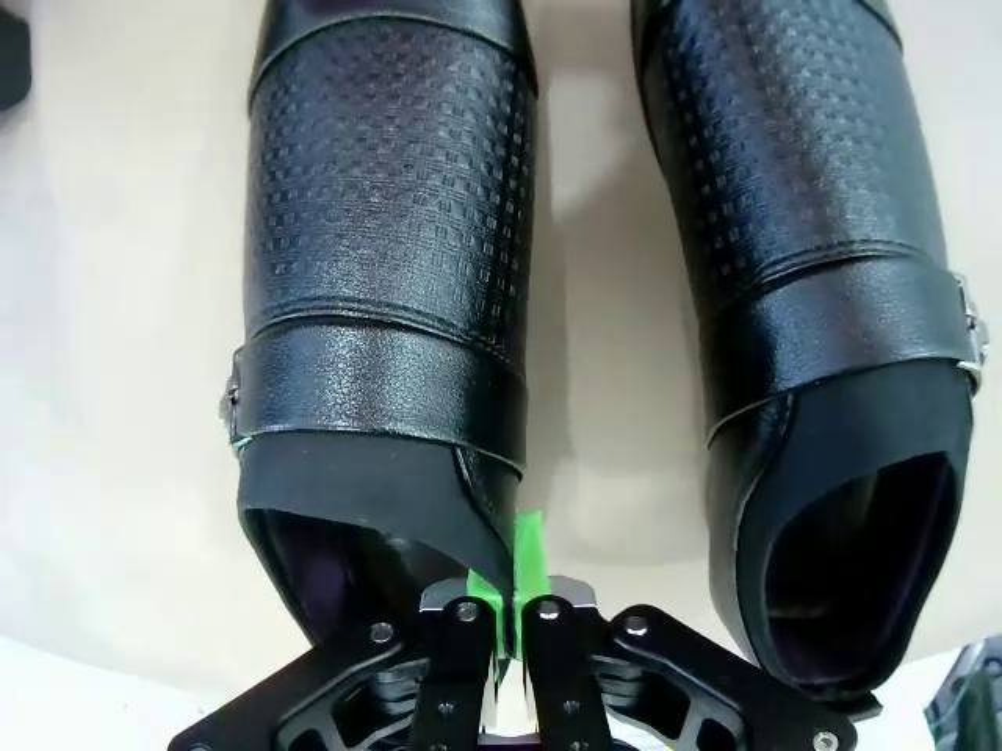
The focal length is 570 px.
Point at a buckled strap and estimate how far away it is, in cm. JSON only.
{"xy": [318, 376], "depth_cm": 10.7}
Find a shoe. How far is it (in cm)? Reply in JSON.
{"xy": [843, 340], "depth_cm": 9.2}
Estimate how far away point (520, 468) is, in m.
0.129
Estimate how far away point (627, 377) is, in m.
0.195
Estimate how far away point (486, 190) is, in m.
0.123
